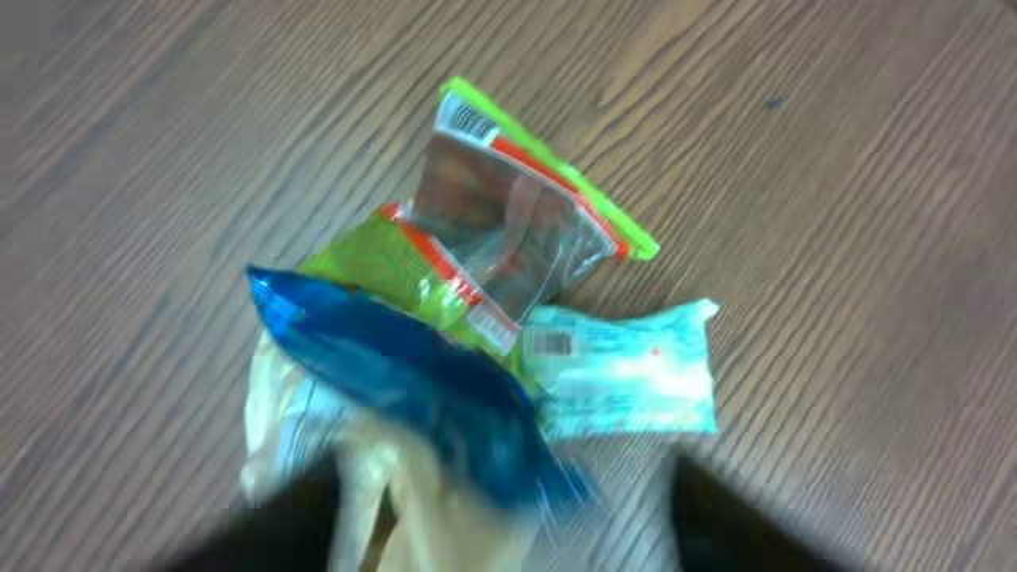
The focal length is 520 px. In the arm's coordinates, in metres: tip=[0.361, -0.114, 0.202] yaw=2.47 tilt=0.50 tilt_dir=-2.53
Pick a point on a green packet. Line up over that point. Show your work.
Green packet: pixel (464, 253)
Where the gripper would land: (454, 370)
Gap right in the picture ≈ 0.005 m
Gap up in the picture ≈ 0.059 m
Picture right, in the arm's axes = (cos(yaw), sin(yaw)) = (cos(2.47), sin(2.47)) = (-0.783, 0.622)
Picture up, in the arm's axes = (-sin(yaw), cos(yaw)) = (-0.622, -0.783)
Move = gap right × picture right + gap up × picture up = 0.005 × (-0.783, 0.622) + 0.059 × (-0.622, -0.783) = (-0.041, -0.043) m
Target = tip + move = (0.361, -0.114) + (-0.041, -0.043) = (0.320, -0.157) m
Distance to move = √((-0.041)² + (-0.043)²) = 0.059 m
Lined up already (within 0.02 m)? 0.059 ≥ 0.02, so no
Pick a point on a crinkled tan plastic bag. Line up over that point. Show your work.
Crinkled tan plastic bag: pixel (283, 418)
Where the gripper would land: (454, 370)
Gap right in the picture ≈ -0.085 m
Gap up in the picture ≈ -0.025 m
Picture right, in the arm's axes = (cos(yaw), sin(yaw)) = (cos(2.47), sin(2.47)) = (-0.783, 0.622)
Picture up, in the arm's axes = (-sin(yaw), cos(yaw)) = (-0.622, -0.783)
Move = gap right × picture right + gap up × picture up = -0.085 × (-0.783, 0.622) + (-0.025) × (-0.622, -0.783) = (0.082, -0.033) m
Target = tip + move = (0.361, -0.114) + (0.082, -0.033) = (0.443, -0.147) m
Distance to move = √(0.082² + (-0.033)²) = 0.088 m
Lined up already (within 0.02 m)? 0.088 ≥ 0.02, so no
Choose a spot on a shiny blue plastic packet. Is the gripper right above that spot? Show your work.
Shiny blue plastic packet: pixel (433, 386)
Where the gripper would land: (454, 370)
Gap right in the picture ≈ -0.010 m
Gap up in the picture ≈ -0.008 m
Picture right, in the arm's axes = (cos(yaw), sin(yaw)) = (cos(2.47), sin(2.47)) = (-0.783, 0.622)
Picture up, in the arm's axes = (-sin(yaw), cos(yaw)) = (-0.622, -0.783)
Move = gap right × picture right + gap up × picture up = -0.010 × (-0.783, 0.622) + (-0.008) × (-0.622, -0.783) = (0.013, 0.000) m
Target = tip + move = (0.361, -0.114) + (0.013, 0.000) = (0.374, -0.114) m
Distance to move = √(0.013² + 0.000²) = 0.013 m
Lined up (within 0.02 m)? 0.013 < 0.02, so yes
